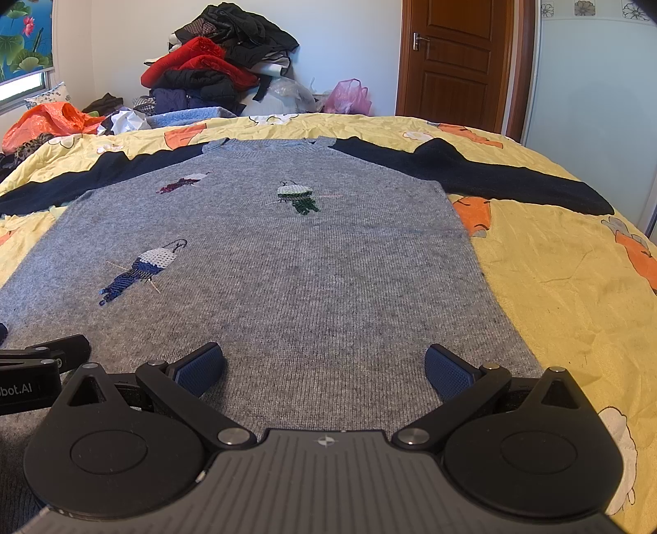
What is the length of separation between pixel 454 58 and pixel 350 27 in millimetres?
794

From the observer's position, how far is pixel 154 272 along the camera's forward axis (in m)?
0.19

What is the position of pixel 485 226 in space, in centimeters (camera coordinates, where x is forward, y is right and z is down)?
(24.3, 14.2, -4.4)

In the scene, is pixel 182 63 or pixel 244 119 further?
pixel 182 63

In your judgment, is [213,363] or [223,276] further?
[223,276]

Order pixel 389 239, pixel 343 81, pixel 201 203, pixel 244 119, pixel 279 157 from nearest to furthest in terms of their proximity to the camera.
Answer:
pixel 389 239 → pixel 201 203 → pixel 279 157 → pixel 244 119 → pixel 343 81

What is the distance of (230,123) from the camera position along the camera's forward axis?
55.7 centimetres

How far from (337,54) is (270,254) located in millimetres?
2228

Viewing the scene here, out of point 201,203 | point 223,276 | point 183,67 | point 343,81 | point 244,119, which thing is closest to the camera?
point 223,276

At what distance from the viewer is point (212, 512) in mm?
35

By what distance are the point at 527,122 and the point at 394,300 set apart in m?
1.34

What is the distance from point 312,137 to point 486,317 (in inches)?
16.07

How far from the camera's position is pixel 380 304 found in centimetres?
16.9

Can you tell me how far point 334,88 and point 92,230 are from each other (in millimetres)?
1940

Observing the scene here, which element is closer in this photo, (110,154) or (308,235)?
(308,235)

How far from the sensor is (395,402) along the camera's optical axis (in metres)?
0.12

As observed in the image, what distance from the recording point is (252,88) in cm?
153.6

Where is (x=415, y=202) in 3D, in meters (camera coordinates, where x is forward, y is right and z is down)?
(0.267, 0.083, -0.066)

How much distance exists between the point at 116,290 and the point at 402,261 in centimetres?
19.5

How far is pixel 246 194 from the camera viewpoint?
0.929 ft

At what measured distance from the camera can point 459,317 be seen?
15.9 centimetres

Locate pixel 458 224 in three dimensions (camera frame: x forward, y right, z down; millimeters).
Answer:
(233, 110, -42)

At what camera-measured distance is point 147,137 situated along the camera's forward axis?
0.51 meters
